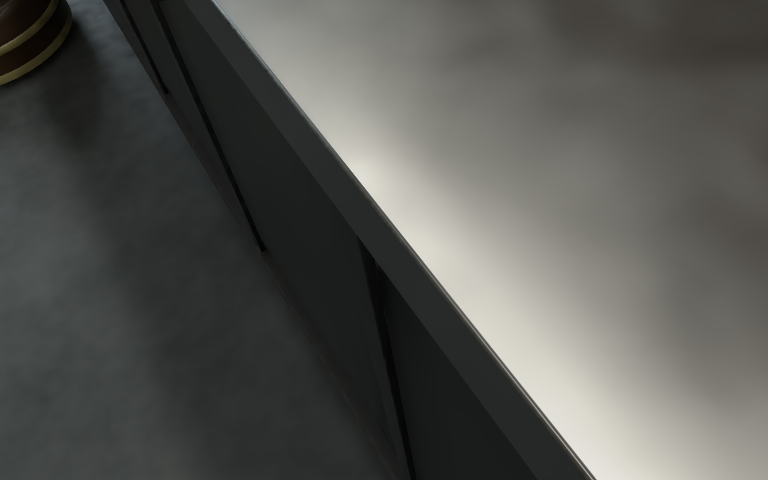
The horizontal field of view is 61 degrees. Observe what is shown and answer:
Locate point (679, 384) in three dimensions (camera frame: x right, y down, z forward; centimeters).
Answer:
(8.0, 3.9, 17.6)

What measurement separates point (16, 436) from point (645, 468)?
58.81 inches

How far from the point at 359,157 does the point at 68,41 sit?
223.2 cm

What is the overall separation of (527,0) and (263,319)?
1.259m

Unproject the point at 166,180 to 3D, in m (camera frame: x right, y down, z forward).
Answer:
(-0.580, -0.159, 1.727)

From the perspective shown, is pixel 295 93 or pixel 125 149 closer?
pixel 295 93

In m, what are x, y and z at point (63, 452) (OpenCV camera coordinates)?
(-0.655, 0.434, 1.323)

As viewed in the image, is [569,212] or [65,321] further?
[65,321]

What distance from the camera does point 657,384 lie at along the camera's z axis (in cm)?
17.7

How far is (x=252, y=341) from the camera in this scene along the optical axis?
1.428 meters

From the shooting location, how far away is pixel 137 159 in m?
1.781

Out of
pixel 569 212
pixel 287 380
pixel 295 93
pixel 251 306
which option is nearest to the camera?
pixel 569 212

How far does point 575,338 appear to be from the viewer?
187mm

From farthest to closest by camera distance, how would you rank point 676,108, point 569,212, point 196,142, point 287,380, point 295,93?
point 196,142 > point 287,380 > point 295,93 > point 676,108 > point 569,212

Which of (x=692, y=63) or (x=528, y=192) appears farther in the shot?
(x=692, y=63)

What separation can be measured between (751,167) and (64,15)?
233.3 cm

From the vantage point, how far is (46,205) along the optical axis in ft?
5.627

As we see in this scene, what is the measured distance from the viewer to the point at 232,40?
300 millimetres

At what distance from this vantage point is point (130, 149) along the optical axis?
5.925 feet

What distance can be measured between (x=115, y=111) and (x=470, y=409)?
1742 millimetres

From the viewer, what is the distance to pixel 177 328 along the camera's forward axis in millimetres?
1465

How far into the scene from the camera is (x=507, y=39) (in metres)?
0.263

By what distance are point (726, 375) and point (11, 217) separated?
186.8cm
